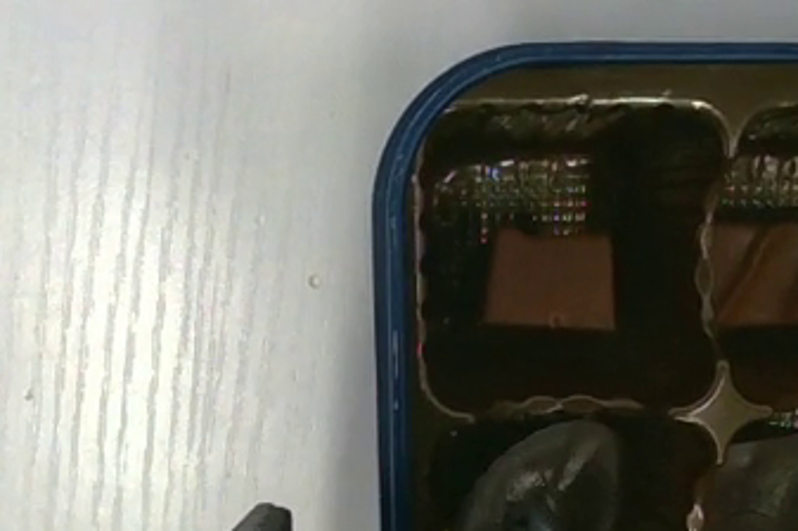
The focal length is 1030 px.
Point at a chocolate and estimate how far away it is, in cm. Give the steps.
Position in the image: (794, 266)
Opposite edges: (792, 221), (795, 323)
Apparent span = √((795 − 792)² + (323 − 221)²) = 102 px
Physical span ≈ 1.7 cm
Depth = focal length × physical span ÷ apparent span = 1030 × 1.7 ÷ 102 = 17.2 cm
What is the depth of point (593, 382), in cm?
15.2
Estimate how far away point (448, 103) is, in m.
0.131
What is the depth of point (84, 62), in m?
0.181
